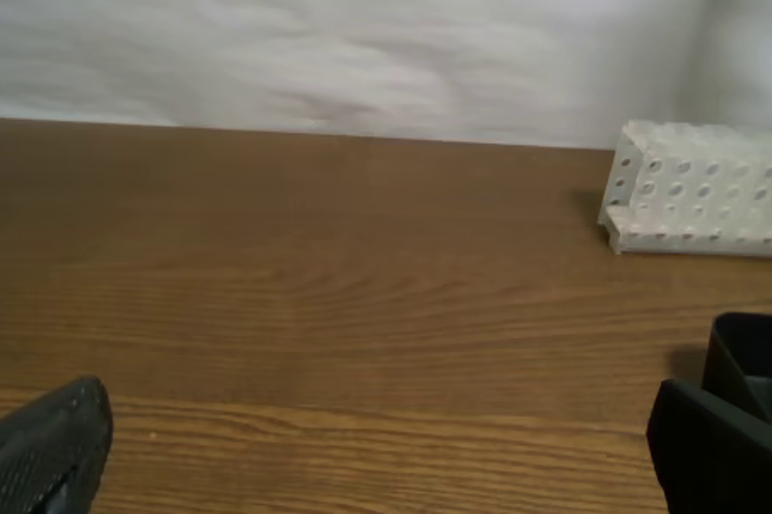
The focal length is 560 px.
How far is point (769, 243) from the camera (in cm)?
45.6
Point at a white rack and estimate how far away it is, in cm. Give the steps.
Pixel: (719, 190)
Endpoints: (737, 253), (744, 128)
Size in the image = sqrt((744 - 737)**2 + (253 - 128)**2) = 125 px
Actual size ~ 10.2 cm
Depth = focal length * actual size / size in the image = 560 * 10.2 / 125 = 45.7 cm
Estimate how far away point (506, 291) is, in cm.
40.7
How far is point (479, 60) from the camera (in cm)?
59.4
